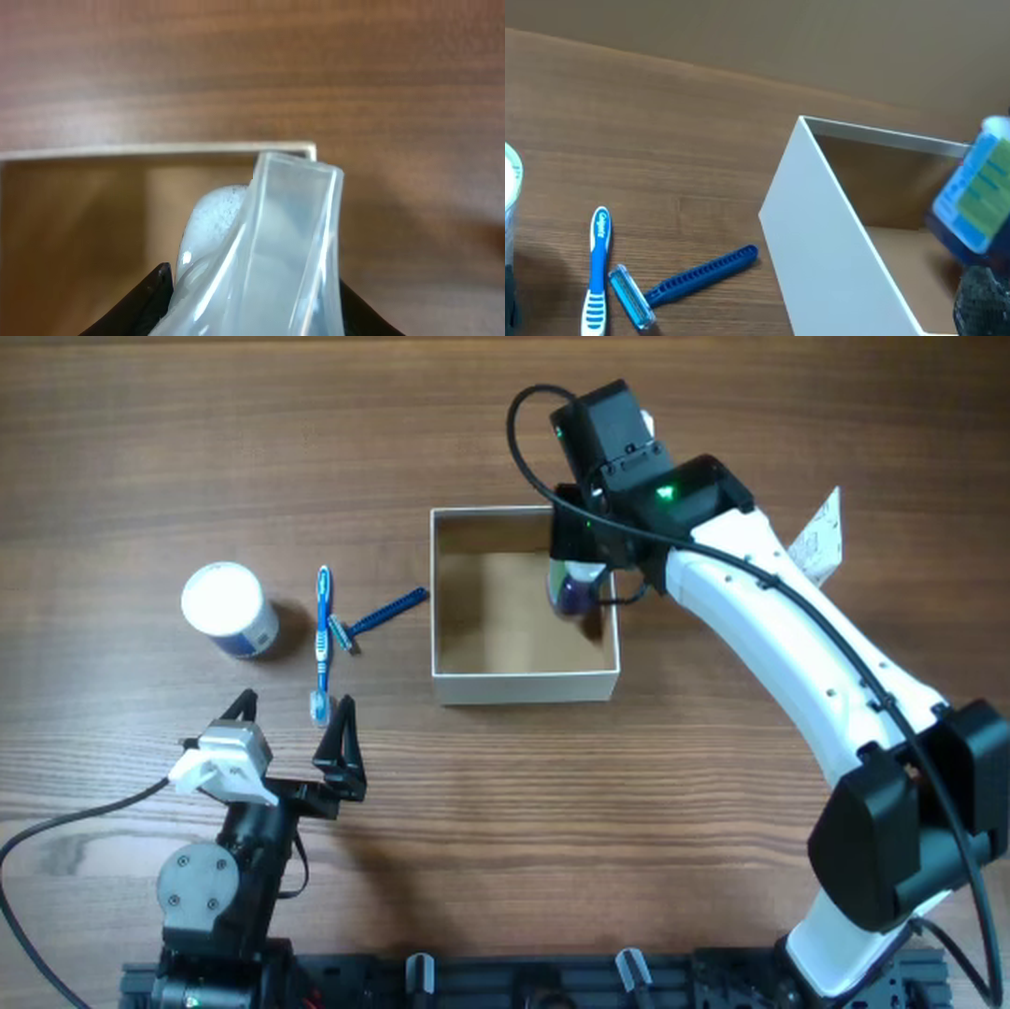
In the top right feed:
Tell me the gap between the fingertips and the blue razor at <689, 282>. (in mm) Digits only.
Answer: 217
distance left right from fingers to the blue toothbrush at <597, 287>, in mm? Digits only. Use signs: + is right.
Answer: -86
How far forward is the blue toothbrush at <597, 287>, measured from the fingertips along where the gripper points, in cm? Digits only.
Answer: 13.3
